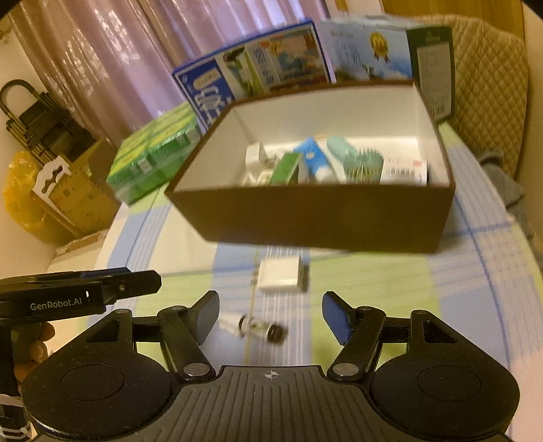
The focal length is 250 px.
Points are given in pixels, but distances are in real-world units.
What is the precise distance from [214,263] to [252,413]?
342 mm

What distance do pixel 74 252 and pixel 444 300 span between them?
1.617 meters

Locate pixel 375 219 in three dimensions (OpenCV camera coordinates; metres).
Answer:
(0.106, -0.016, 0.243)

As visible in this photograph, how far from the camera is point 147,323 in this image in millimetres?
82

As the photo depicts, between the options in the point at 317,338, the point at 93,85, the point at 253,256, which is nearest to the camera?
the point at 317,338

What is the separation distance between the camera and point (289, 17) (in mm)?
941

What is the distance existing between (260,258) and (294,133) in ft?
0.852

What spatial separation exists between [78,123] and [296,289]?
2.084 metres

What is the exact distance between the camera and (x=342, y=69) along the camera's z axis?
0.470 meters

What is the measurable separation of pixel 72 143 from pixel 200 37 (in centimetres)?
122.2

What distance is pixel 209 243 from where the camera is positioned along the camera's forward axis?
40.3 cm

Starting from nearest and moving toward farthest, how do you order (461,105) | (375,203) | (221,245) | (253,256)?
1. (375,203)
2. (253,256)
3. (221,245)
4. (461,105)

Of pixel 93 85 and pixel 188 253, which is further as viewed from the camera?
pixel 93 85

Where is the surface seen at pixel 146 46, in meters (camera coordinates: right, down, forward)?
(-0.712, -1.078, 1.022)

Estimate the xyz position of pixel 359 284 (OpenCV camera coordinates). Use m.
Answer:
(0.103, 0.058, 0.280)

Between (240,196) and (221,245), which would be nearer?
(240,196)

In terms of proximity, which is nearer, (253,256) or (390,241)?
(390,241)

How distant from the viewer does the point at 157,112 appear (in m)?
1.400

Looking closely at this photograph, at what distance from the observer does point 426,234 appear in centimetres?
23.6

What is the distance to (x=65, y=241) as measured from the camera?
4.049 ft

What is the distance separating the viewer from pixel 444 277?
0.794 feet

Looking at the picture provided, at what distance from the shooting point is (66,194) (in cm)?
98.7

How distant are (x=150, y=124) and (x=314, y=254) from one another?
2.037 feet
